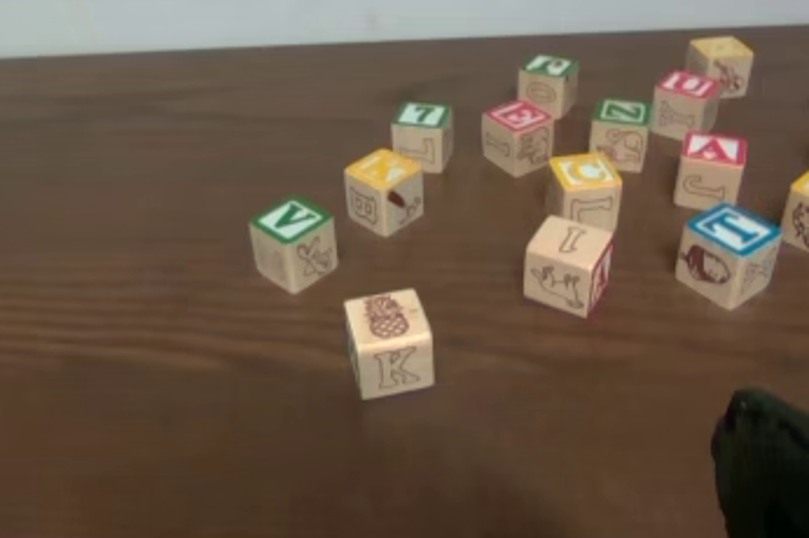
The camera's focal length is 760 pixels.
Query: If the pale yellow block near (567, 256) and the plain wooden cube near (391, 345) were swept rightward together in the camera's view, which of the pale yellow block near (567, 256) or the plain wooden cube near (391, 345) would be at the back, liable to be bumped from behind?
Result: the plain wooden cube
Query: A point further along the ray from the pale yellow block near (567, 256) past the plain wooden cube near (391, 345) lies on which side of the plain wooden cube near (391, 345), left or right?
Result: left
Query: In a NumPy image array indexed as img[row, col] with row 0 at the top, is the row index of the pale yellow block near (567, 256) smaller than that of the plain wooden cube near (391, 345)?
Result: yes
